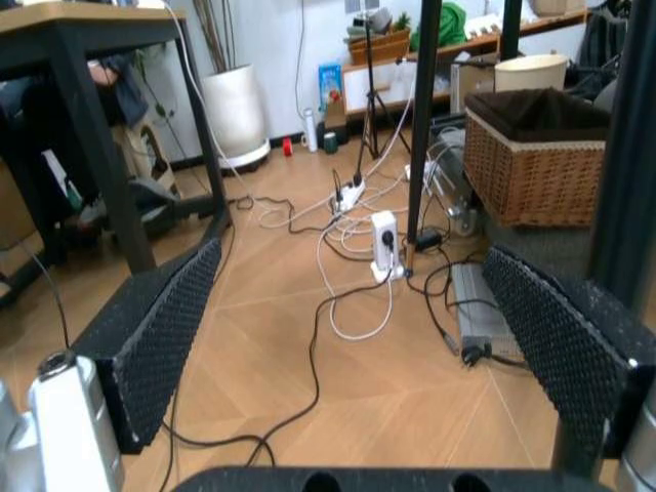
**Give me the range from the camera to the power strip located at (384, 239). Report lengths in centimeters. No need to be exact.**
108 centimeters.

**Does point (621, 319) appear closer to the camera than point (470, 25) in this picture?**
Yes.

**Any idea how far the power strip located at (384, 239) is from point (169, 461) in centimeters? No need to be exact.**
75 centimeters.

